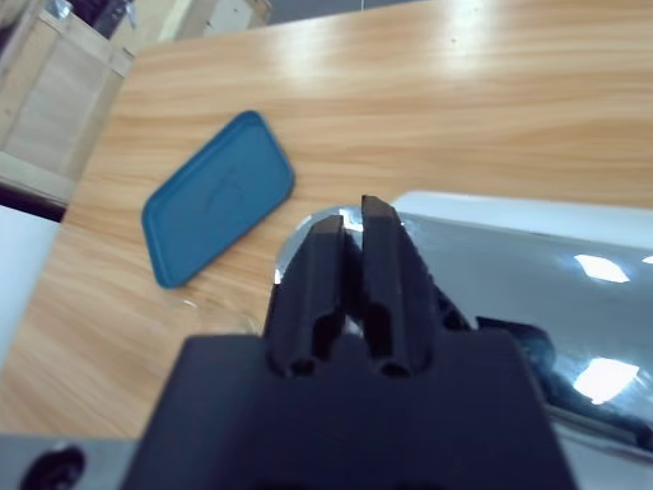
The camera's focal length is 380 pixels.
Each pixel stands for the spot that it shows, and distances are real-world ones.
[request] What distance is there between the spot at (x=453, y=101) and the spot at (x=465, y=0)? Roughly is fine. Don't use digits.
[reply] Twelve centimetres
[request] How far back from the lens is the spot at (x=38, y=232)? Roughly is fine. Don't use digits.
[reply] Seventy-one centimetres
[request] How far do you reckon the spot at (x=105, y=317) is from the spot at (x=273, y=261)? Roughly is fine. Don't use digits.
[reply] Twenty-nine centimetres
[request] Tell me the distance between the camera and the spot at (x=273, y=261). Roughly is fine. Don't use digits.
[reply] Forty-two centimetres
[request] What's the depth of the spot at (x=0, y=227) in this frame? Roughly is fine. Don't use digits.
[reply] Sixty-six centimetres
